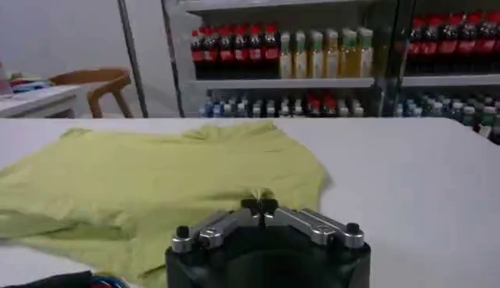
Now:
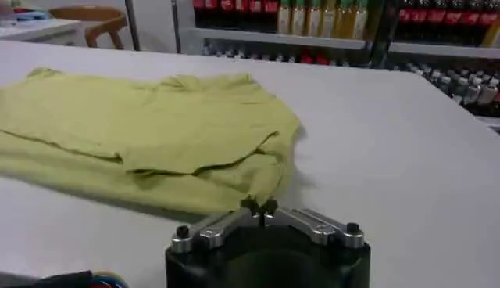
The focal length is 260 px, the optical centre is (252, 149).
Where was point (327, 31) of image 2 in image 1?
[332, 72]
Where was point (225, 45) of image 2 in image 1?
[228, 93]
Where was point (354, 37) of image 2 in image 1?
[361, 75]
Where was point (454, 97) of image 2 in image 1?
[481, 129]
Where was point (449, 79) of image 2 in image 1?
[473, 109]
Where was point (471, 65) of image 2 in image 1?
[493, 91]
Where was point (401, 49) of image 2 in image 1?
[414, 83]
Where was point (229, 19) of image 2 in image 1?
[229, 70]
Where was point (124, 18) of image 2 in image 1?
[128, 76]
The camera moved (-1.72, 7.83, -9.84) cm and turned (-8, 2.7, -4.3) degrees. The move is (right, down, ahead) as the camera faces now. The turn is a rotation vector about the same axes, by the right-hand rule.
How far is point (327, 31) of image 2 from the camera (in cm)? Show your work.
Match in image 1: (332, 72)
Lens distortion: small
Without the rotation = (332, 72) rotated by (8, -2.7, 4.3) degrees = (330, 38)
Disparity in y = 38 - 31 = 7 px, too small to triangulate
Depth ≈ 126.1 cm
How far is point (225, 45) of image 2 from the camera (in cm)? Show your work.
Match in image 1: (228, 93)
Lens distortion: small
Without the rotation = (228, 93) rotated by (8, -2.7, 4.3) degrees = (220, 51)
Disparity in y = 51 - 45 = 6 px, too small to triangulate
Depth ≈ 156.5 cm
